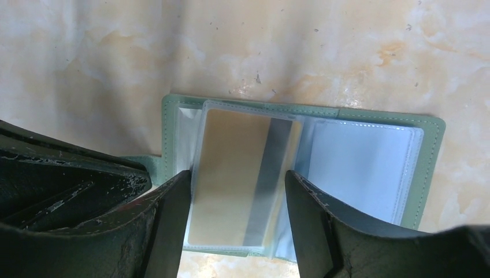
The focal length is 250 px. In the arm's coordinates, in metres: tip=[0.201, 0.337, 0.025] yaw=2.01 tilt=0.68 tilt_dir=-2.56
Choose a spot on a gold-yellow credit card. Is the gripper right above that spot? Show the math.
Gold-yellow credit card: at (231, 168)
Spot straight below the gripper: (238, 174)
Offset right in the picture ≈ -0.005 m
Offset up in the picture ≈ 0.004 m
Picture right, in the arm's axes = (cos(yaw), sin(yaw)) = (cos(2.01), sin(2.01)) = (-0.425, 0.905)
Picture up, in the arm's axes = (-sin(yaw), cos(yaw)) = (-0.905, -0.425)
Move = offset right × picture right + offset up × picture up = -0.005 × (-0.425, 0.905) + 0.004 × (-0.905, -0.425) = (-0.001, -0.006) m
Target = tip + move = (0.201, 0.337) + (-0.001, -0.006) = (0.200, 0.331) m
Distance to move = √((-0.001)² + (-0.006)²) = 0.006 m
Lined up (within 0.02 m)? 0.006 < 0.02, so yes
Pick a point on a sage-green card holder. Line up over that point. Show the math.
Sage-green card holder: at (378, 115)
Spot straight below the gripper: (238, 174)
Offset right in the picture ≈ 0.080 m
Offset up in the picture ≈ 0.036 m
Picture right, in the arm's axes = (cos(yaw), sin(yaw)) = (cos(2.01), sin(2.01)) = (-0.425, 0.905)
Picture up, in the arm's axes = (-sin(yaw), cos(yaw)) = (-0.905, -0.425)
Move = offset right × picture right + offset up × picture up = 0.080 × (-0.425, 0.905) + 0.036 × (-0.905, -0.425) = (-0.067, 0.057) m
Target = tip + move = (0.201, 0.337) + (-0.067, 0.057) = (0.134, 0.394) m
Distance to move = √((-0.067)² + 0.057²) = 0.088 m
Already lined up (within 0.02 m)? 0.088 ≥ 0.02, so no
